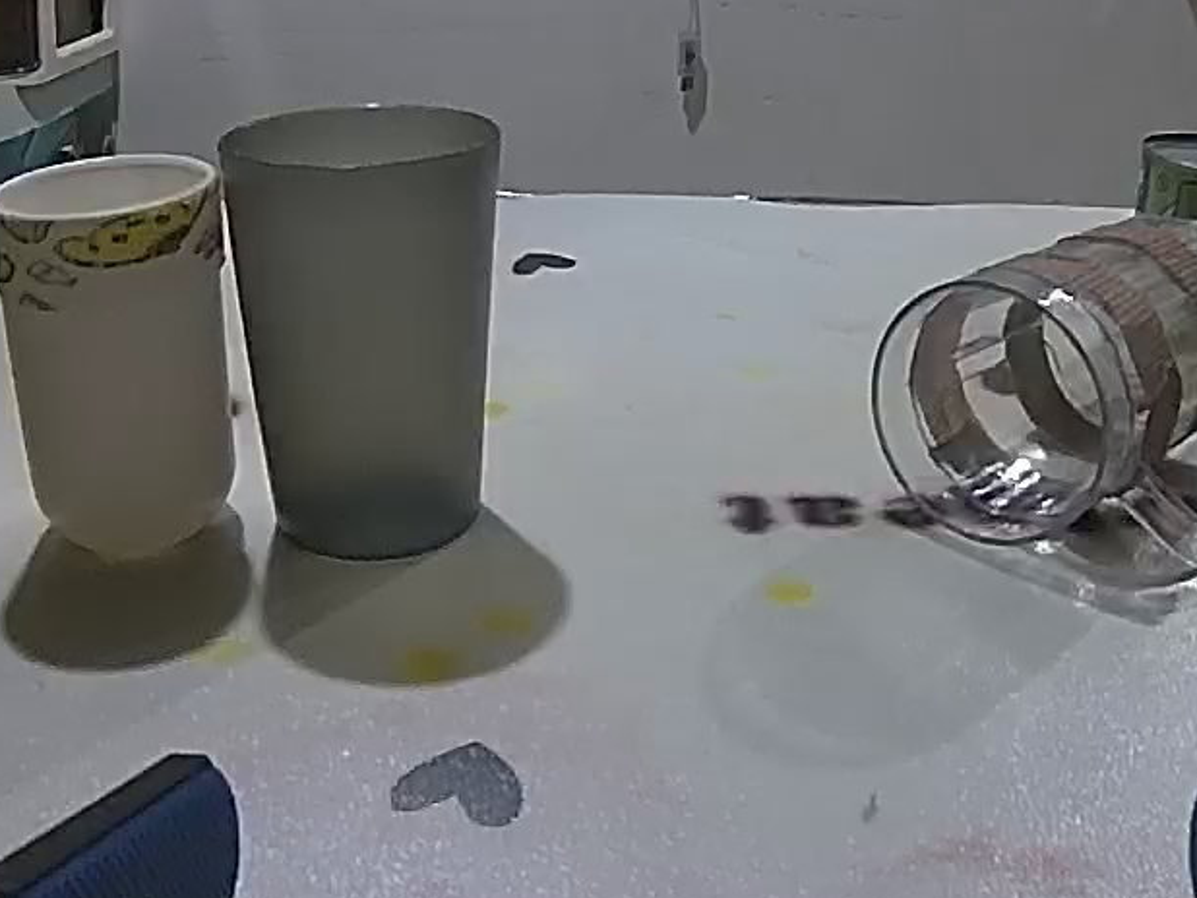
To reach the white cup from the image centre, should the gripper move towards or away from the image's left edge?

towards

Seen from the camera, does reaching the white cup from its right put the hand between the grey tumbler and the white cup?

yes

